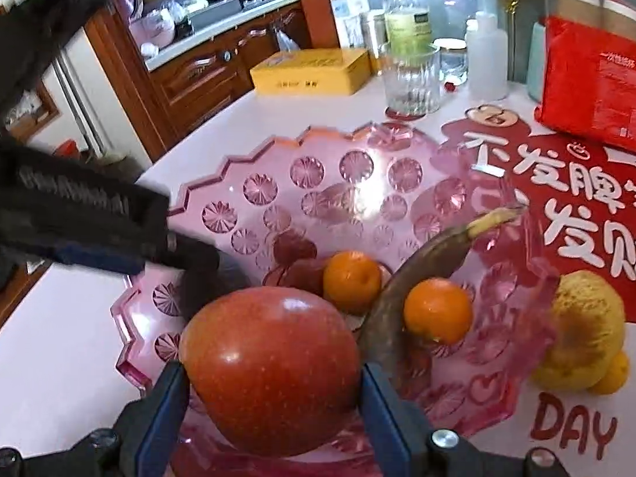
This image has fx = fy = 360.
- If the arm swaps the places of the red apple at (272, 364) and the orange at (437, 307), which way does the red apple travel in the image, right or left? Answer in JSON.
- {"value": "right"}
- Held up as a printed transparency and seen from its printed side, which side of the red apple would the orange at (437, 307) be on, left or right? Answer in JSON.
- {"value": "right"}
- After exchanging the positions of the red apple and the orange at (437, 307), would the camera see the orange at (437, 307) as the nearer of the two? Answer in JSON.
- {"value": "yes"}
